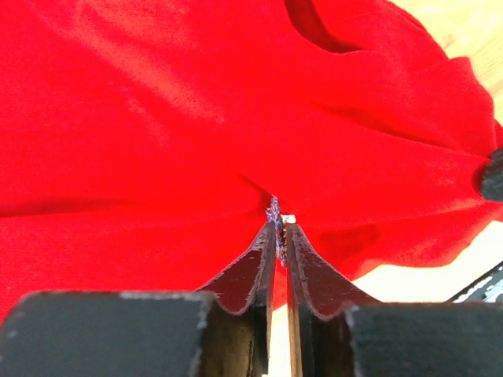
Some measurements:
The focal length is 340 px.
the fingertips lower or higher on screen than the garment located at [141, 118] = lower
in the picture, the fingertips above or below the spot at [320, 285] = above
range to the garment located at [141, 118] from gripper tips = 9.8cm
